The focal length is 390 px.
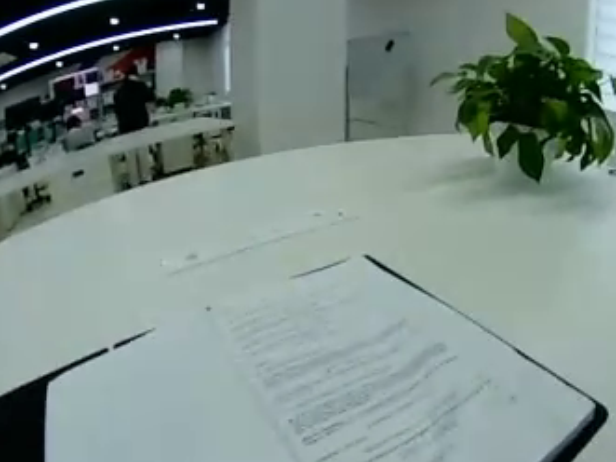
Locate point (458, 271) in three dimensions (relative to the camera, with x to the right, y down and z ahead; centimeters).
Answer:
(16.6, 4.2, 40.9)

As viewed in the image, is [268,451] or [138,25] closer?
[268,451]

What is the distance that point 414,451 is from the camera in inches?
7.61

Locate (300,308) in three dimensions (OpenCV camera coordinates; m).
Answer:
(-0.007, 0.069, 0.351)

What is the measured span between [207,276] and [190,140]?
468.5cm

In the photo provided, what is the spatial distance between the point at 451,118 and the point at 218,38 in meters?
5.50

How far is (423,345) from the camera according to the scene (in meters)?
0.28

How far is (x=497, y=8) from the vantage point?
2.29 metres

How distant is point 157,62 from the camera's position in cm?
633.0

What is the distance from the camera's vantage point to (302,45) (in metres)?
2.69

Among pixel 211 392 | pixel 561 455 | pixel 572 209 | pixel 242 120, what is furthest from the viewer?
pixel 242 120

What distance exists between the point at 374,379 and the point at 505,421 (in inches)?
3.76

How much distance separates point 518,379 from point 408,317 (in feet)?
0.37

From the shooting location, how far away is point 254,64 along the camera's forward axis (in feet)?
8.55

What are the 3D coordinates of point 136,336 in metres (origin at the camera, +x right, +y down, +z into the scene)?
(-0.175, 0.093, 0.355)

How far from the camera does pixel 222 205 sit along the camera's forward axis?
2.332 ft

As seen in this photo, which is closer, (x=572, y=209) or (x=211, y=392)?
(x=211, y=392)

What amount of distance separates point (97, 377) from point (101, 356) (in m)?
0.03

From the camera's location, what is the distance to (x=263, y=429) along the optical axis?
22.7cm

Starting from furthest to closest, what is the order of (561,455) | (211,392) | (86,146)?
(86,146)
(211,392)
(561,455)

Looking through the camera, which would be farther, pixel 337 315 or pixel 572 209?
pixel 572 209

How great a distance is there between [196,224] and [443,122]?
9.102ft

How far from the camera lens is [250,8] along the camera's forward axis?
8.271ft
